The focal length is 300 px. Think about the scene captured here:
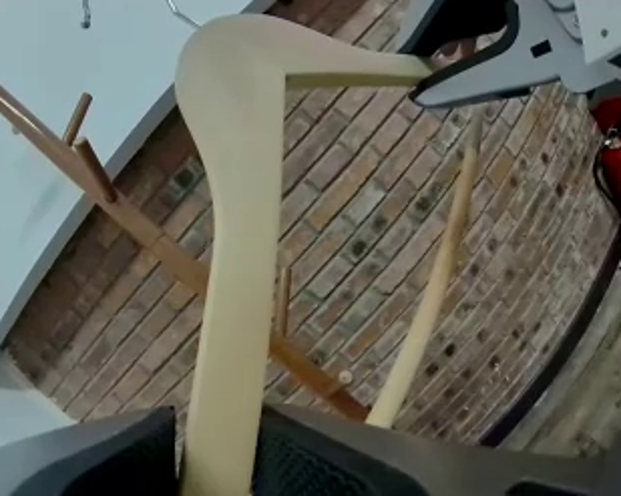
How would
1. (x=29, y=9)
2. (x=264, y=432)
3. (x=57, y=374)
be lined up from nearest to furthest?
(x=264, y=432), (x=29, y=9), (x=57, y=374)

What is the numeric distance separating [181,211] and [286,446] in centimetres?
61.3

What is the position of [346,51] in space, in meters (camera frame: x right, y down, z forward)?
(0.027, -0.115, 0.171)

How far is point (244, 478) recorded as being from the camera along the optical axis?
0.090m

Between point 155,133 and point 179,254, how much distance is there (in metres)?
0.407

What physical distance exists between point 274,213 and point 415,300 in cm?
72.5

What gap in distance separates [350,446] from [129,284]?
66.8 centimetres

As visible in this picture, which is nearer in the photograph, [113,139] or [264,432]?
[264,432]

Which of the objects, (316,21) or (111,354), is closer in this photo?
(111,354)

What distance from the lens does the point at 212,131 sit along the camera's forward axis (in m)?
0.114

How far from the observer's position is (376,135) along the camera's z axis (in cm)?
71.4

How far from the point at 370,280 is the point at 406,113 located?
1.318 ft

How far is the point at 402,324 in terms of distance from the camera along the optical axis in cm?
77.2

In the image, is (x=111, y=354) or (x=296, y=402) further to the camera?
(x=296, y=402)

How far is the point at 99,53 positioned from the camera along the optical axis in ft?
1.380

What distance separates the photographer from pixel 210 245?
639 millimetres

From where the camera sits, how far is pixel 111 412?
60.4 centimetres

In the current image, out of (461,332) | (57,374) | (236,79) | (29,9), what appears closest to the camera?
(236,79)

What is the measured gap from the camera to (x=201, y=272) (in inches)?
13.48

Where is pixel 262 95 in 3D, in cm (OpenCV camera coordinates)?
(-1.8, -6.9, 13.0)

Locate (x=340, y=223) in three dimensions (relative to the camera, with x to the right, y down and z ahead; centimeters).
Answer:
(6.8, -5.4, 70.8)

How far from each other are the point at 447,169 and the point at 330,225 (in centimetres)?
33.3

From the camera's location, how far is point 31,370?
1.766ft
